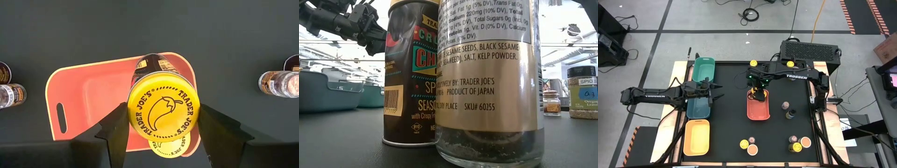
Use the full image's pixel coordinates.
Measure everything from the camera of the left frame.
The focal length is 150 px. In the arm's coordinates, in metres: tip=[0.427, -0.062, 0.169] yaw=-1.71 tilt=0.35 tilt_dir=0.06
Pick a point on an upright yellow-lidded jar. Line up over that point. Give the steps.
Upright yellow-lidded jar: pixel (163, 112)
Spot straight below the gripper: (164, 110)
Offset right in the image ~ -0.001 m
Offset up in the image ~ 0.002 m
Image right, in the arm's axes = (cos(yaw), sin(yaw)) = (cos(-1.71), sin(-1.71)) = (-0.139, -0.990)
Image up, in the arm's axes = (-sin(yaw), cos(yaw)) = (0.990, -0.139)
Move = offset right * image right + offset up * image up = -0.001 * (-0.139, -0.990) + 0.002 * (0.990, -0.139) = (0.002, 0.001) m
New position = tip + move = (0.427, -0.062) + (0.002, 0.001) = (0.429, -0.061) m
Length of the move = sqrt(0.002**2 + 0.001**2) = 0.002 m
Already lined up (within 0.02 m)? 0.002 < 0.02, so yes
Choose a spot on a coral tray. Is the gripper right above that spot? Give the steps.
Coral tray: pixel (93, 93)
Spot straight below the gripper: (164, 110)
Offset right in the image ~ -0.128 m
Offset up in the image ~ -0.003 m
Image right, in the arm's axes = (cos(yaw), sin(yaw)) = (cos(-1.71), sin(-1.71)) = (-0.139, -0.990)
Image up, in the arm's axes = (-sin(yaw), cos(yaw)) = (0.990, -0.139)
Move = offset right * image right + offset up * image up = -0.128 * (-0.139, -0.990) + (-0.003) * (0.990, -0.139) = (0.015, 0.127) m
New position = tip + move = (0.427, -0.062) + (0.015, 0.127) = (0.442, 0.065) m
Length of the move = sqrt(0.015**2 + 0.127**2) = 0.128 m
Lined up (within 0.02 m)? 0.128 >= 0.02, so no
